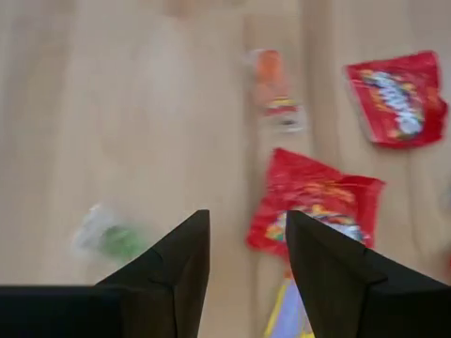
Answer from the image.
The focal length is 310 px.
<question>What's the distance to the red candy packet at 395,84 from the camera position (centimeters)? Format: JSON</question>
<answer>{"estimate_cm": 22.7}</answer>
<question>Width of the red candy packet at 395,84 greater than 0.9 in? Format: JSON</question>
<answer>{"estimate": true}</answer>
